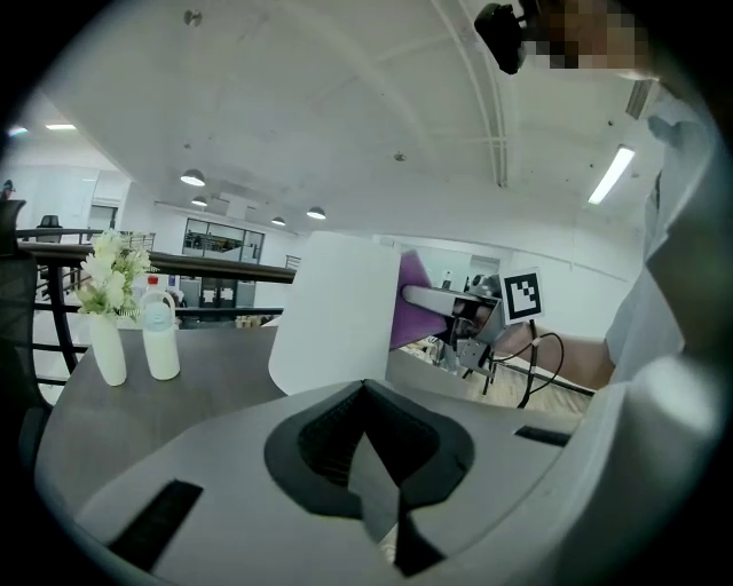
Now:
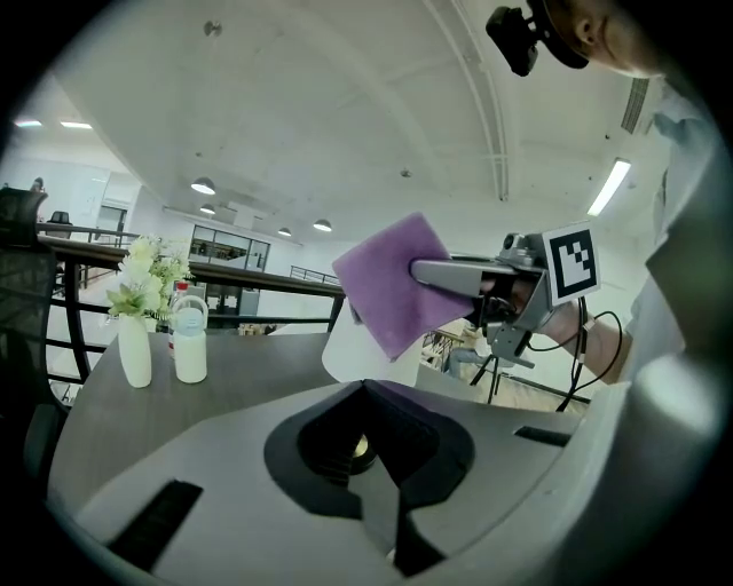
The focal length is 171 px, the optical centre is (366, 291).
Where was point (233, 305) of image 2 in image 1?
[229, 297]
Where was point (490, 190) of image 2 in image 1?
[488, 175]
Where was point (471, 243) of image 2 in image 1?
[468, 229]
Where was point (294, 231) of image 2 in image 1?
[288, 220]
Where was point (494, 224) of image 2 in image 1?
[491, 210]
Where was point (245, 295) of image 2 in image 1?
[241, 287]
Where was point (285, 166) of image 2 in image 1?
[276, 154]
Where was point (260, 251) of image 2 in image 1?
[255, 241]
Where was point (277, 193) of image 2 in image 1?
[269, 182]
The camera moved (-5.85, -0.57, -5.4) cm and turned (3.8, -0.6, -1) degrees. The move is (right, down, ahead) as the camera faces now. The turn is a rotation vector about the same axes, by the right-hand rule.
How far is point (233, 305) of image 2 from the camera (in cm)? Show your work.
In image 1: (229, 297)
Lens distortion: too large to triangulate
Depth ≈ 610.2 cm
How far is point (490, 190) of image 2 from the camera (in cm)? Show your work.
In image 1: (488, 175)
Lens distortion: too large to triangulate
Depth ≈ 275.7 cm
